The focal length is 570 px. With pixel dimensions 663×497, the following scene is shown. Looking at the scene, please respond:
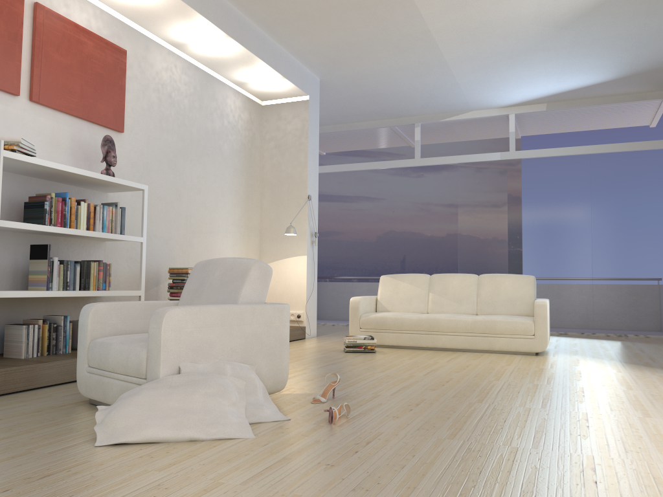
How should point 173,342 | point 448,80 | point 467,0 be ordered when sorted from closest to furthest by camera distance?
point 173,342 → point 467,0 → point 448,80

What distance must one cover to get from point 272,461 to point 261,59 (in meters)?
5.24

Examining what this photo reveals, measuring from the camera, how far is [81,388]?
3.30 m

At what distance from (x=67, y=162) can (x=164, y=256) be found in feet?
4.88

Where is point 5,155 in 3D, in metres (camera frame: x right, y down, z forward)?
(-2.15, -0.61, 3.79)

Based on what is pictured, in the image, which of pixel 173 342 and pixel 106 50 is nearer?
pixel 173 342

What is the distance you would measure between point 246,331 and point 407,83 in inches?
235

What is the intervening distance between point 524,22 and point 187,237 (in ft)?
14.3

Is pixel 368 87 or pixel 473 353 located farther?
pixel 368 87

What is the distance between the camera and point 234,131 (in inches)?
286

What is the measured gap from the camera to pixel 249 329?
3.17 m

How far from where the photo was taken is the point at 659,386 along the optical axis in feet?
13.5

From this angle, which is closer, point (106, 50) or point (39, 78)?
point (39, 78)

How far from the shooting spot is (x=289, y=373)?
14.8ft

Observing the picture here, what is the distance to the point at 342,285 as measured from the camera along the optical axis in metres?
11.3

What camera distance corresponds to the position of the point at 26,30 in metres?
4.48

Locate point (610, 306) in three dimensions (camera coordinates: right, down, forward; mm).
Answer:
(4115, 855, 8476)

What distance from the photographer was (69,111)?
15.8 feet

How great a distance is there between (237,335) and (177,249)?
331cm

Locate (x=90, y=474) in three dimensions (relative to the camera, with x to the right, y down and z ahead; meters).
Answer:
(-0.86, 0.81, 2.06)

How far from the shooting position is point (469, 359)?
5513 millimetres

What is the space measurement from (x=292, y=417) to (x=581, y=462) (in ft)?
4.57

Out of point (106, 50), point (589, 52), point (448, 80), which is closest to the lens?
point (106, 50)
